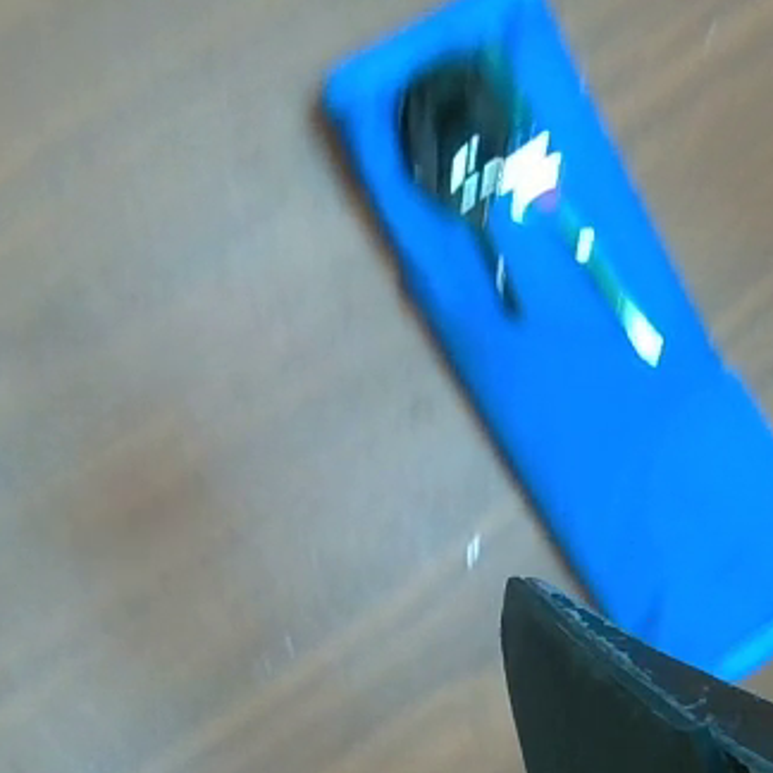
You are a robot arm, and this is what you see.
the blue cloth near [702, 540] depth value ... 33 centimetres
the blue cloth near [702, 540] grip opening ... 9 centimetres
